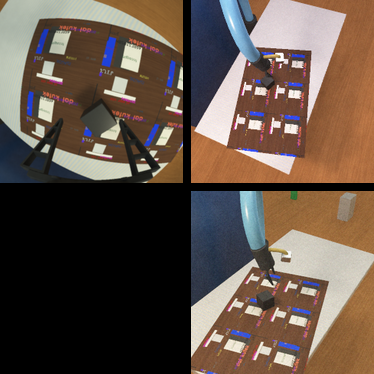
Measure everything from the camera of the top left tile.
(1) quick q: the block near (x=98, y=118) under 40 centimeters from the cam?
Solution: Yep
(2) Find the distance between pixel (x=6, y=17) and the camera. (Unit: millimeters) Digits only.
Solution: 232
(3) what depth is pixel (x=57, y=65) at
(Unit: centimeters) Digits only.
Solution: 23.7
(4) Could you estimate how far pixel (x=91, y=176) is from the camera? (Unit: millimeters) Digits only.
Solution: 276
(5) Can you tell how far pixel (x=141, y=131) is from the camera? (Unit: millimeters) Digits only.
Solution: 239
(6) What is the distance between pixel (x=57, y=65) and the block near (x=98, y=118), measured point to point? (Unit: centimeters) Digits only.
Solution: 16.3
